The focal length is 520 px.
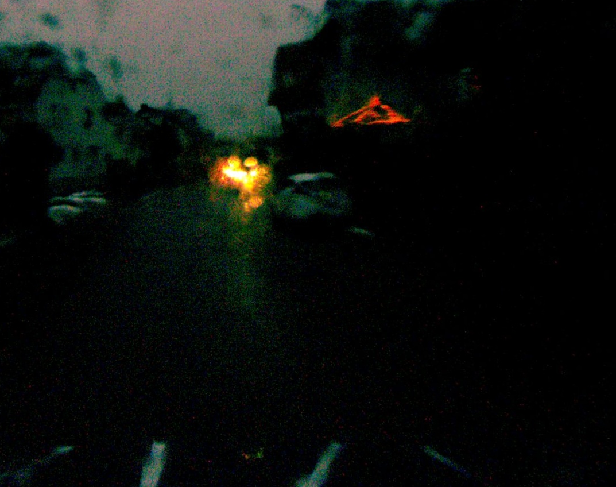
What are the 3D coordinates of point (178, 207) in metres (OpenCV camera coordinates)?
(-6.57, -1.79, 26.77)

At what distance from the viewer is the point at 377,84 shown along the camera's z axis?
101ft

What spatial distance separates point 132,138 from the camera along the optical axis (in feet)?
175

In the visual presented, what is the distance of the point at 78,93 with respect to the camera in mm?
33197

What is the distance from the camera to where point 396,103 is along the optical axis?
31141 millimetres

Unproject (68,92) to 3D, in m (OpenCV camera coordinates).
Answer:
(-15.70, -10.03, 31.96)

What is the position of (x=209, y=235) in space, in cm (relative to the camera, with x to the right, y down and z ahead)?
(-261, -16, 1435)

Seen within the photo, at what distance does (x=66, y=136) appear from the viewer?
31903mm

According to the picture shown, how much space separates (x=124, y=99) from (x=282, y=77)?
21821mm

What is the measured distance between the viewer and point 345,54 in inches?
1356

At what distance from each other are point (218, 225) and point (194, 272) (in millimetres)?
8119

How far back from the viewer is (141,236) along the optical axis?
13.7 m

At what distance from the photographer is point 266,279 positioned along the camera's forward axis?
8.67 meters

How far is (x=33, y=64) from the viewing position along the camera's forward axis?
100ft
